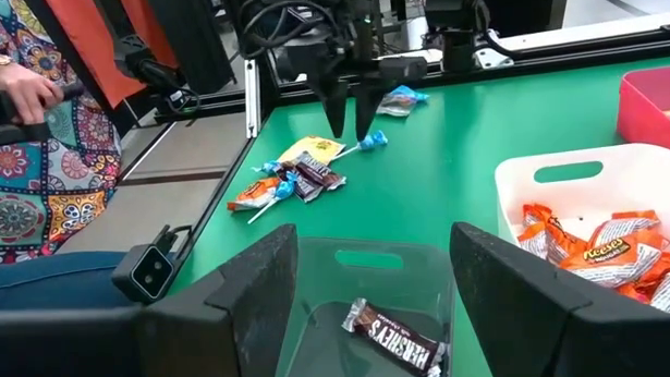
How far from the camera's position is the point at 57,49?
2.301 meters

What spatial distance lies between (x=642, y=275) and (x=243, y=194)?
0.410 meters

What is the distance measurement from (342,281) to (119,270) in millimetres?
230

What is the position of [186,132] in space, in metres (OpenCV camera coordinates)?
(-1.178, -0.447, 2.812)

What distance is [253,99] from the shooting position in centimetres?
64.9

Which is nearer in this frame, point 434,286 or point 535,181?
point 434,286

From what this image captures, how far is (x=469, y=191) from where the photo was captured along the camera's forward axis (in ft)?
1.352

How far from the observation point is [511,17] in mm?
2197

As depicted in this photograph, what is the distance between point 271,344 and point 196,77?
10.904ft

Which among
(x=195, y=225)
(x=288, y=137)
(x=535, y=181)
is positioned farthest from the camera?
(x=288, y=137)

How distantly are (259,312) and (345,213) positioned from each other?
1.177ft

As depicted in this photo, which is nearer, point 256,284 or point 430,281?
point 256,284

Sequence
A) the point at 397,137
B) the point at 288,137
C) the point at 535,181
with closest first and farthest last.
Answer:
1. the point at 535,181
2. the point at 397,137
3. the point at 288,137

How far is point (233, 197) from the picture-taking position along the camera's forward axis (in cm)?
50.4

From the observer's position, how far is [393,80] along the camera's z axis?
0.362 metres

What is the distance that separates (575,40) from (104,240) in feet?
7.203

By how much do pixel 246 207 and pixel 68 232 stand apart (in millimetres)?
2205

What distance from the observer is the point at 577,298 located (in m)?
0.062

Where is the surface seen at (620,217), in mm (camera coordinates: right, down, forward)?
(253, 26, 309)

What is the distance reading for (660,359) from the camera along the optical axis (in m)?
0.044

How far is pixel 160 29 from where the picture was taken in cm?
283.4

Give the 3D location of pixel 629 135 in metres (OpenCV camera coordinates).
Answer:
(0.341, -0.061, 0.402)

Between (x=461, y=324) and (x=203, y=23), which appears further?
(x=203, y=23)
